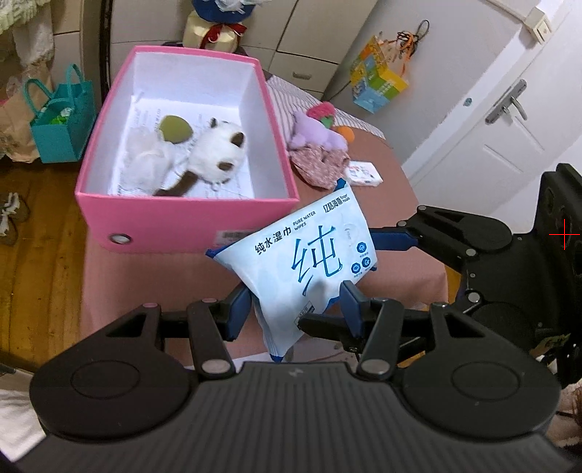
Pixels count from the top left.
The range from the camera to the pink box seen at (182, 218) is 23.2 centimeters.
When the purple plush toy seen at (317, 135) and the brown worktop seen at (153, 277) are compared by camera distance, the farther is the purple plush toy.
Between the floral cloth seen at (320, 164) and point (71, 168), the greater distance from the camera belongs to point (71, 168).
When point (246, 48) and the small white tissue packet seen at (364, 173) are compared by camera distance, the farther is point (246, 48).
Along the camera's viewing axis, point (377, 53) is 82.3 centimeters out.
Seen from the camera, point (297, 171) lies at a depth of 44.2 centimeters.
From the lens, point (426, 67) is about 74.6 centimeters away.
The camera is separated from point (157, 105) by 39.0 centimeters.
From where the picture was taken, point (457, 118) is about 71.9 centimeters away.
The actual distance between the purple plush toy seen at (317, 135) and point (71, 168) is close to 113.5 centimeters.
